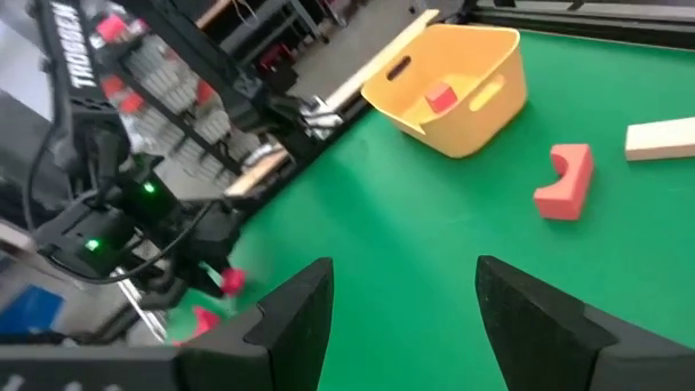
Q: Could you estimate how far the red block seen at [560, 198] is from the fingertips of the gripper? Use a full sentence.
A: The red block seen at [560, 198] lies roughly 24.0 centimetres from the fingertips.
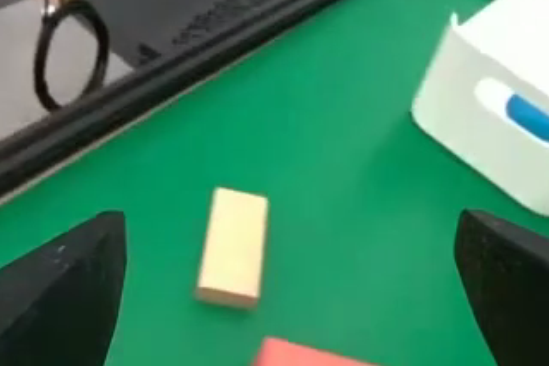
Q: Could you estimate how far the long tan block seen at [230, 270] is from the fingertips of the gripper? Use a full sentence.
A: The long tan block seen at [230, 270] lies roughly 17.0 centimetres from the fingertips.
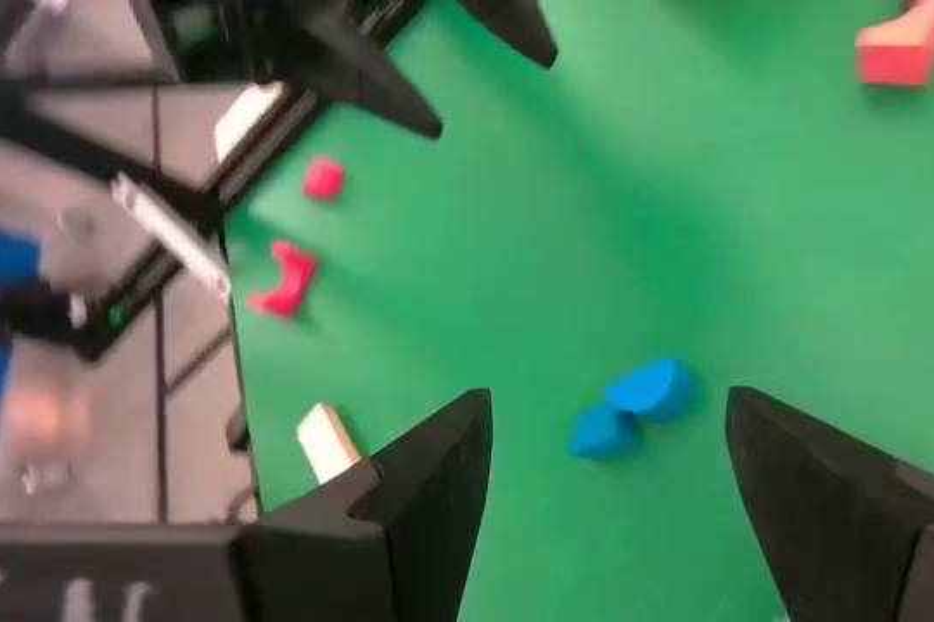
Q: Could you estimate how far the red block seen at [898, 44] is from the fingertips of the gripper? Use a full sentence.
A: The red block seen at [898, 44] lies roughly 26.2 centimetres from the fingertips.
